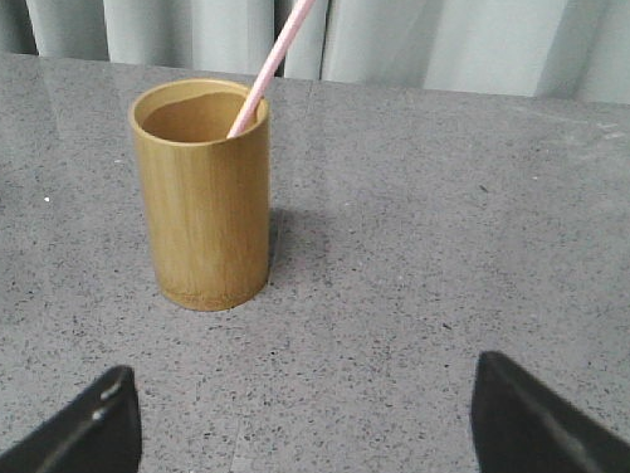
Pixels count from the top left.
The bamboo holder at x=203, y=194 to the spot at pixel x=218, y=369, how far? Measure in centimetres. Tell me briefly.
About 10.8 cm, straight-line.

Tell me the distance between the spot at pixel x=116, y=136 and the spot at pixel x=55, y=322. Measure in centimetres. Tell me briefly.
That's roughly 23.6 cm.

Compute the depth of the bamboo holder at x=203, y=194 in camera coordinates. Measure in centimetres. Tell me briefly.
Close to 34.6 cm.

Depth of the spot at pixel x=218, y=369 from the viewer? Measure in centimetres. Tell me briefly.
Close to 37.4 cm.

what is distance of the spot at pixel x=501, y=278 to the camera
Measure in centimetres. Tell me briefly.
About 45.4 cm from the camera.

Report the depth value at the spot at pixel x=487, y=178. Measure in centimetres. Tell me briefly.
I'd say 55.9 cm.

which is deeper the spot at pixel x=377, y=427 or the spot at pixel x=116, y=136
Tell me briefly.
Farther: the spot at pixel x=116, y=136

Which of the spot at pixel x=55, y=322 and the spot at pixel x=313, y=253 is the camera farther from? Tell me briefly.
The spot at pixel x=313, y=253 is the more distant one.

